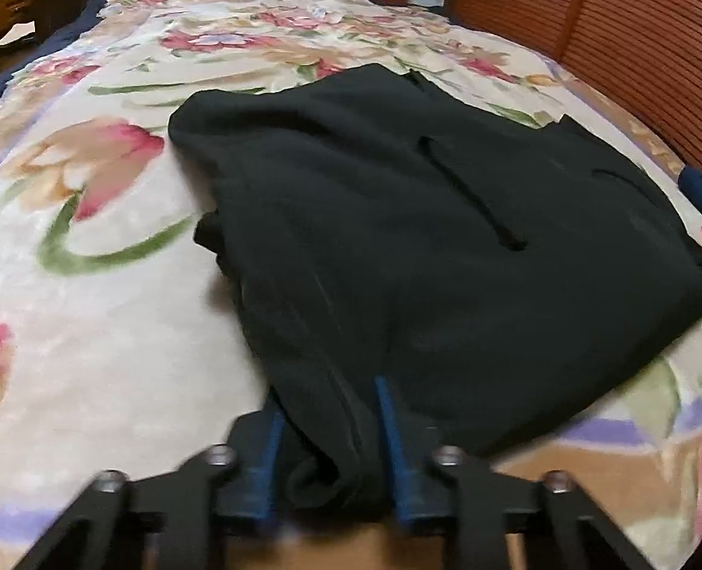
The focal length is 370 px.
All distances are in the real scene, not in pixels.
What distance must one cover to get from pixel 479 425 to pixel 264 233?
105mm

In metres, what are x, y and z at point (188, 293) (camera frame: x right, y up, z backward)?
(-0.074, -0.004, -0.159)

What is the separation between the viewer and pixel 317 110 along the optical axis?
208 millimetres

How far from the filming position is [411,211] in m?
0.17

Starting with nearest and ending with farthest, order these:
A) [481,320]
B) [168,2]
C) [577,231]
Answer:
[481,320] < [577,231] < [168,2]

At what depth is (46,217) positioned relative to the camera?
17.4 centimetres

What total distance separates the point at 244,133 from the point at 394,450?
0.660 ft

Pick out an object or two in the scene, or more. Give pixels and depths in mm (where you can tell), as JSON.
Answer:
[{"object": "floral bedspread", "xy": [60, 312], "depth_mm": 134}, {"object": "slatted wooden wardrobe", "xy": [627, 11]}, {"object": "black hooded sweatshirt", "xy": [434, 227], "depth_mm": 163}]

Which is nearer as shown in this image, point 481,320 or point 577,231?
point 481,320

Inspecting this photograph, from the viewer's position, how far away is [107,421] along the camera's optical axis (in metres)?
0.10

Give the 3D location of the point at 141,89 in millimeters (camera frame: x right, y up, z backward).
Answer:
(-219, 212, -314)

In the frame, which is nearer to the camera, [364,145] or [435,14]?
[364,145]

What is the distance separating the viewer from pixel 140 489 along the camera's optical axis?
0.203ft

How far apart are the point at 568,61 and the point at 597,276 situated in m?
1.17

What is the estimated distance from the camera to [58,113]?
0.881ft

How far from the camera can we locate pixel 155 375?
12.4cm

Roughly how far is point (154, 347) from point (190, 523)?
97mm

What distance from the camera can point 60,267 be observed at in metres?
0.15
